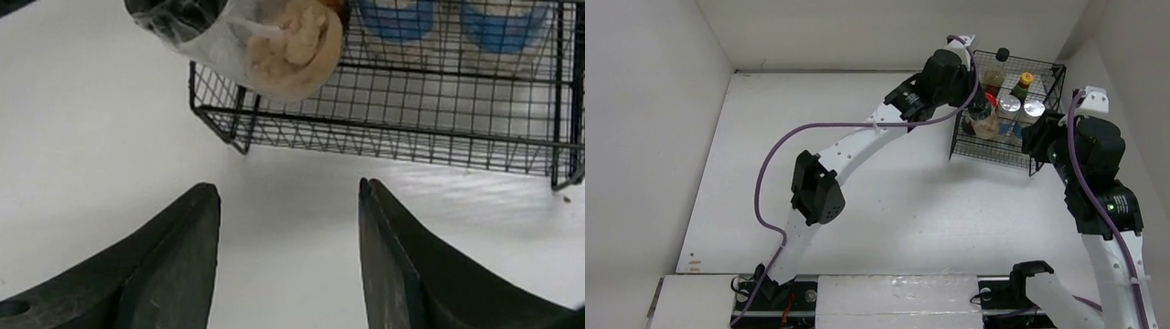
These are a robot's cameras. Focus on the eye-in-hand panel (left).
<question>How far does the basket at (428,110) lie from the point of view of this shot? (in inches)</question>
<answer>19.0</answer>
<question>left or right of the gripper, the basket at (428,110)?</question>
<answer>right</answer>
